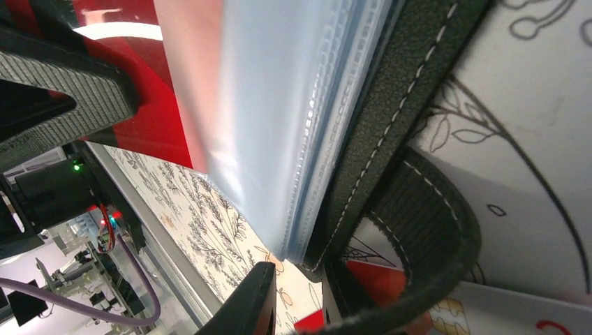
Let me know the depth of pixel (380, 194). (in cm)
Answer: Roughly 6.5 centimetres.
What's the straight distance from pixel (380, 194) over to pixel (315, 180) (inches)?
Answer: ~0.6 inches
